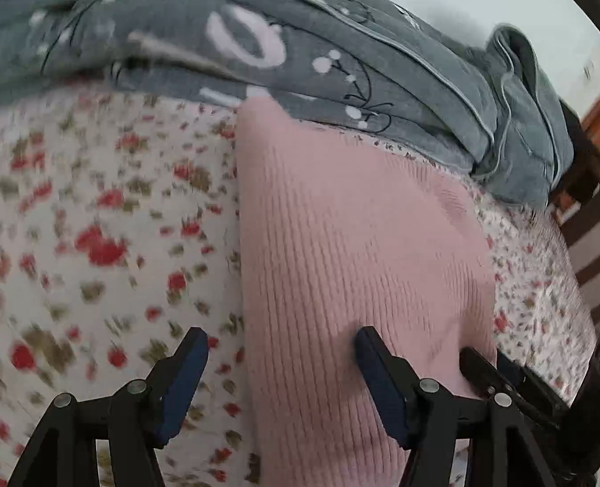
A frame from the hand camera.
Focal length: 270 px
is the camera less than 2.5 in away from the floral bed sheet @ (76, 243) Nope.
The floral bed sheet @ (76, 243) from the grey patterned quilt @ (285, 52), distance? Close to 27.2 cm.
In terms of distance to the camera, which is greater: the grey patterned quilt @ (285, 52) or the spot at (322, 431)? It's the grey patterned quilt @ (285, 52).
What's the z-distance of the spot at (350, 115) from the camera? 32.4 cm.
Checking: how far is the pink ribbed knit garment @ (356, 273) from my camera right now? 13.4 cm or so.
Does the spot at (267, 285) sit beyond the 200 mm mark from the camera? Nope.
